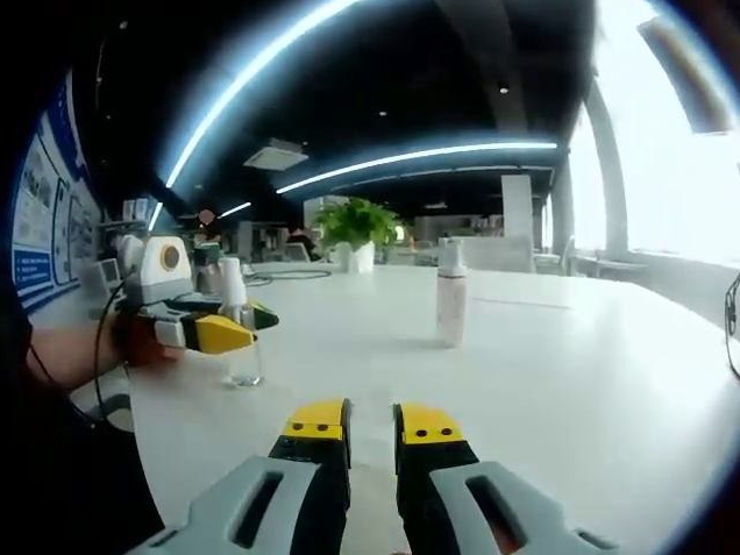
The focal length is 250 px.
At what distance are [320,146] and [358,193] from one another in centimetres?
189.7

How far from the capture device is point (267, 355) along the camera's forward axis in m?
0.254

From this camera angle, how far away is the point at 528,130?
257.6 centimetres

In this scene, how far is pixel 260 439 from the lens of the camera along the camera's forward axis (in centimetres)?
12.0

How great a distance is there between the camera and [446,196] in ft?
16.788

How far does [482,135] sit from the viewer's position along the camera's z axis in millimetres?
2979

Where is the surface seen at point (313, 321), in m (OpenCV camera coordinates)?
(-0.090, 0.070, 0.383)

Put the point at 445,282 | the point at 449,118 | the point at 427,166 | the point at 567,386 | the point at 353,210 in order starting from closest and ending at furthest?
the point at 567,386 → the point at 445,282 → the point at 353,210 → the point at 449,118 → the point at 427,166

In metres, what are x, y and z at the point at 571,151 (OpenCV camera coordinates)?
(3.083, -2.003, 2.481)

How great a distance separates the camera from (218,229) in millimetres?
5019

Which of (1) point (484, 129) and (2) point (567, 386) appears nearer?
(2) point (567, 386)

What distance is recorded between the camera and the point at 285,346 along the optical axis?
0.923 feet

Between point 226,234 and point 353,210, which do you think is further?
point 226,234

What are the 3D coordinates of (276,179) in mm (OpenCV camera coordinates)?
(-1904, -1980, 4471)

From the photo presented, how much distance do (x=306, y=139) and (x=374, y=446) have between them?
3.963 metres

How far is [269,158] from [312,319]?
4.154 metres

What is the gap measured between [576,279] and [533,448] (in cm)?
94.5

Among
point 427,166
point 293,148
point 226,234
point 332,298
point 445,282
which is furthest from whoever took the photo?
point 226,234

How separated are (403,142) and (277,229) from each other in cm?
333.3

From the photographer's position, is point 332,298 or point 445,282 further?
point 332,298

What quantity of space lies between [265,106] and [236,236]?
351.9 centimetres

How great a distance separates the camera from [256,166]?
150.11 inches

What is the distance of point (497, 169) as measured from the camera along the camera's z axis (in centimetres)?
410.4
